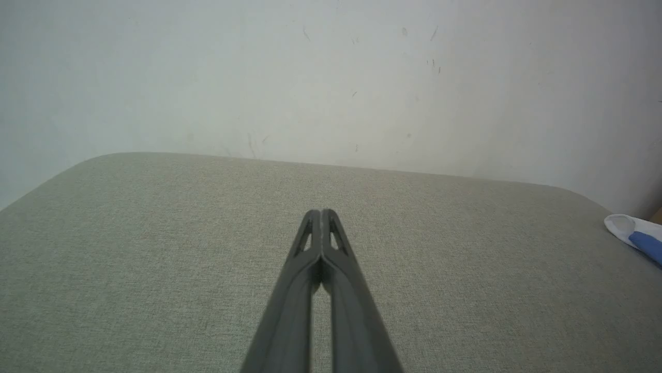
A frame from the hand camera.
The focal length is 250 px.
| distance the spot at pixel x=538, y=344 to the spot at pixel x=223, y=219 (cm) | 34.8 |
| the spot at pixel x=223, y=219 depth (cm) | 31.1 |
| the spot at pixel x=63, y=164 distance from viewpoint (cm) | 66.8 |
| the spot at pixel x=76, y=171 depth value (cm) | 40.9 |
| Euclidean distance the spot at pixel x=63, y=164 to the spot at pixel x=576, y=341 (cm) | 108.6 |
| 3D dist the spot at pixel x=76, y=171 to the spot at pixel x=407, y=198 (cm) | 54.9 |
